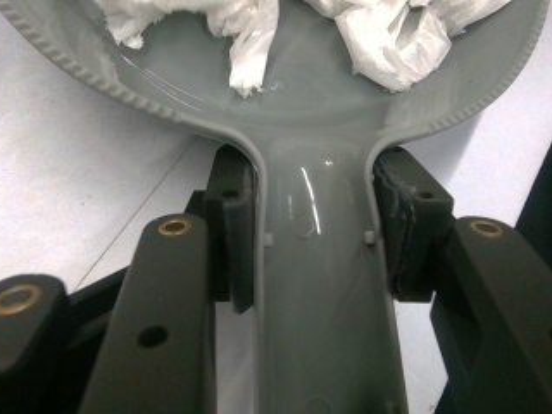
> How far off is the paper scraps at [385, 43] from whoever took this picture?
About 4 in
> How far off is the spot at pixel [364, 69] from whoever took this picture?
About 5 in
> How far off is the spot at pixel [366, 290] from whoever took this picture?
About 3 in
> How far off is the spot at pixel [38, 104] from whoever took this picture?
About 4 in
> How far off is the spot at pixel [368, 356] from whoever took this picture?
About 3 in
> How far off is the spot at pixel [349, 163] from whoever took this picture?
About 4 in
